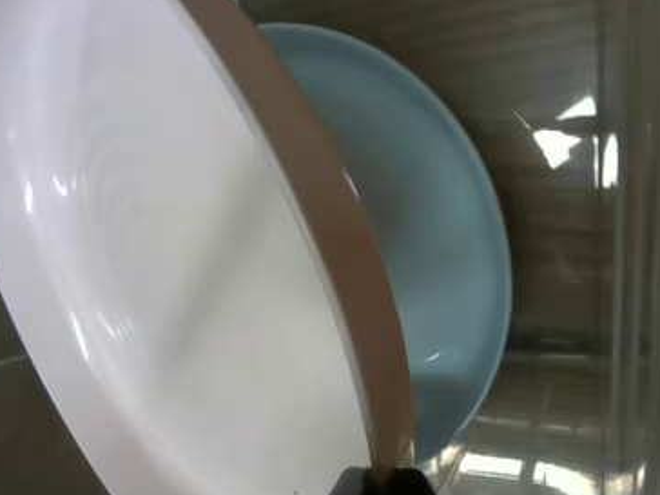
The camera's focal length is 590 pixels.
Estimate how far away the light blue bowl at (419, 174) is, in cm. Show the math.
Physical span ≈ 14.8 cm
Edges: (352, 39), (482, 397)
Span in pixels = √((482 - 352)² + (397 - 39)²) = 381 px
Depth = focal length × physical span / span in pixels = 590 × 14.8 / 381 = 22.9 cm
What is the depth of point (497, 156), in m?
0.224
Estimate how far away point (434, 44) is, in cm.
22.3
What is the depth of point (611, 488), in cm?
23.8
